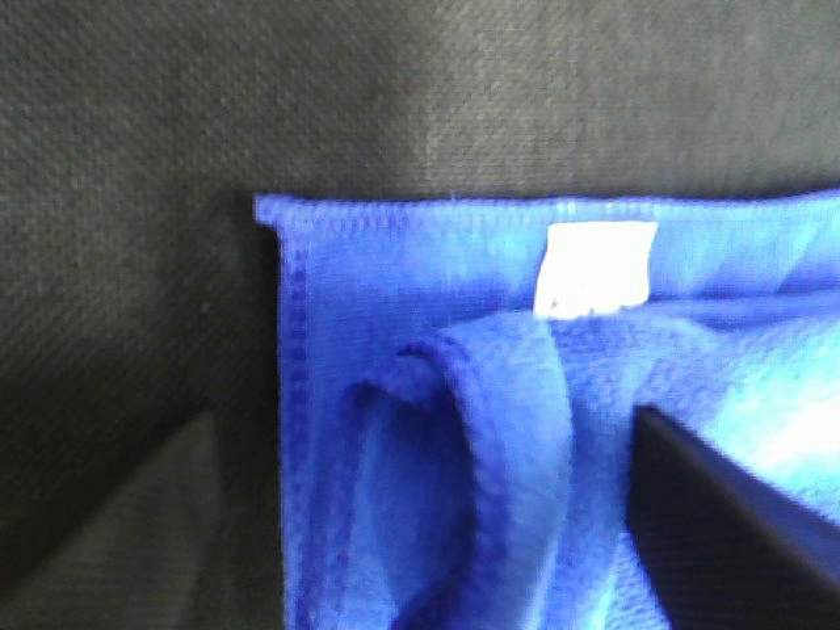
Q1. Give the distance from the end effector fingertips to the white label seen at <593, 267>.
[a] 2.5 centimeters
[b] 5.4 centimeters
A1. [b] 5.4 centimeters

